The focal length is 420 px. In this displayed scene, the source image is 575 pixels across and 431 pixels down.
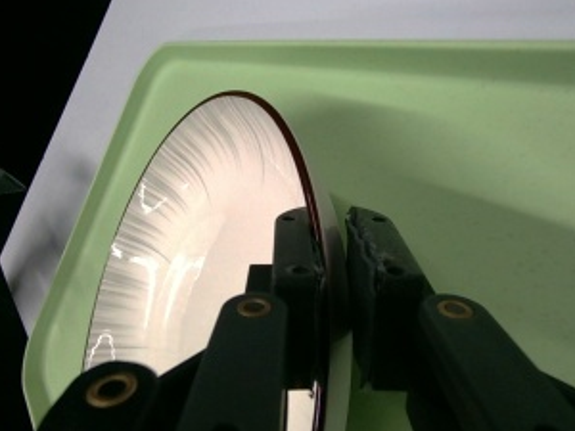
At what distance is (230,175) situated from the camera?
7.38 inches

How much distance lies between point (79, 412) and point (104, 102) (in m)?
0.39

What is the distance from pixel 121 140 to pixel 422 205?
25.0 centimetres

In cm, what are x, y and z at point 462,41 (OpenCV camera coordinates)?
(5.4, -5.4, 12.7)

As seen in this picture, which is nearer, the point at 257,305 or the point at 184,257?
the point at 257,305

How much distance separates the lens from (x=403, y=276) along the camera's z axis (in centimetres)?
7.1

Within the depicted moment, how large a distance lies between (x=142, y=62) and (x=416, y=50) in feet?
0.91

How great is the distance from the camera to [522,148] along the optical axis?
11.7 cm

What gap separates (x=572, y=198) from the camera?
0.11 meters

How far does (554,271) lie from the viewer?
10.5cm

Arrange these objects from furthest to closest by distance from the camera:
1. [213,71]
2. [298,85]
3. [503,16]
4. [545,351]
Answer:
[213,71]
[298,85]
[503,16]
[545,351]

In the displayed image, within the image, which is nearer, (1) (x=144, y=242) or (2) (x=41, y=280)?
(1) (x=144, y=242)

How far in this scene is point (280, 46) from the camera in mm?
192

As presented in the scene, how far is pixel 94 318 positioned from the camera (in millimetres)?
219

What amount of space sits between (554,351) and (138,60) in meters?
0.36

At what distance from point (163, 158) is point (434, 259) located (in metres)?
0.14

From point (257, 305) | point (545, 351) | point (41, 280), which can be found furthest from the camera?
point (41, 280)

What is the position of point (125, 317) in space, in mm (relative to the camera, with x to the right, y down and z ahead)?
(-84, 53, 216)

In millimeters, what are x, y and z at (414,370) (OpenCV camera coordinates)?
(22, 27, 72)

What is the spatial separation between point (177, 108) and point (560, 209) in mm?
230

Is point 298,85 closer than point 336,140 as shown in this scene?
No

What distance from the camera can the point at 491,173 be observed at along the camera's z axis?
122 mm

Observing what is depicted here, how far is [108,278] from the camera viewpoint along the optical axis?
22.2 cm
